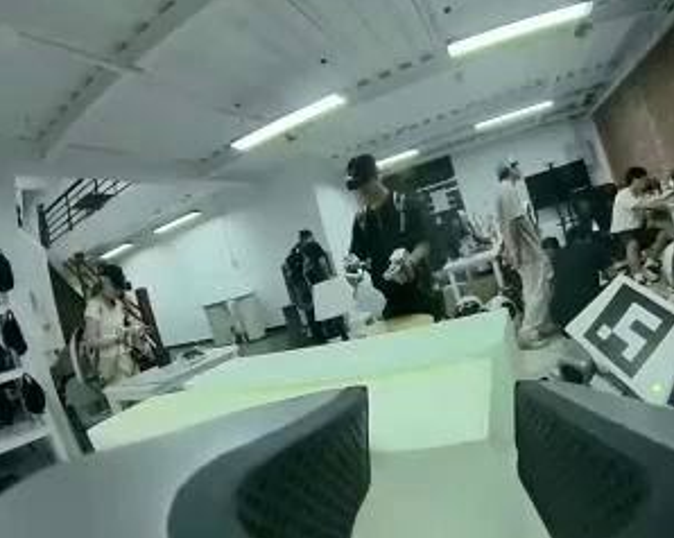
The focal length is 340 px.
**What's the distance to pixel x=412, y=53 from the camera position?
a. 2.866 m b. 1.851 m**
a.

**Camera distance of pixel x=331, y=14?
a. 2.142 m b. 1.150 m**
a.

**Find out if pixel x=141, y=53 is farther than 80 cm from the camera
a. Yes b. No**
a.

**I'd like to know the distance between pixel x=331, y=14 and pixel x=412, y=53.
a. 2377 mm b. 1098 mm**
b.

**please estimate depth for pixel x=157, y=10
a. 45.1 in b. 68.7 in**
b.

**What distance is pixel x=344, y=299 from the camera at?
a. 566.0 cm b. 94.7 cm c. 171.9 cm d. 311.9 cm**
c.

